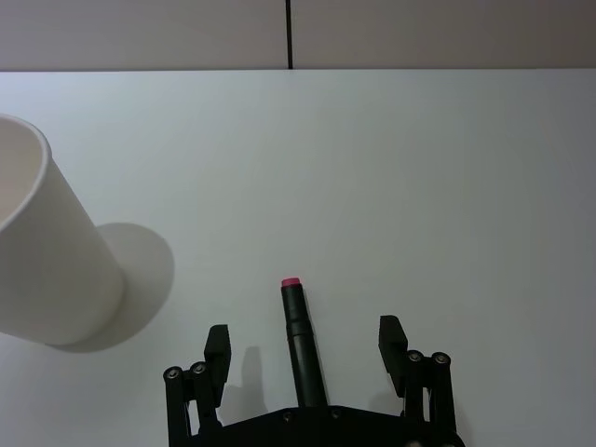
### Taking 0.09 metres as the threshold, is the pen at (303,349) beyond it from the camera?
yes

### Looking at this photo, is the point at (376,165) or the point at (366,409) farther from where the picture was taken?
the point at (376,165)

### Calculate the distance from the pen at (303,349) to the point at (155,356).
about 0.095 metres

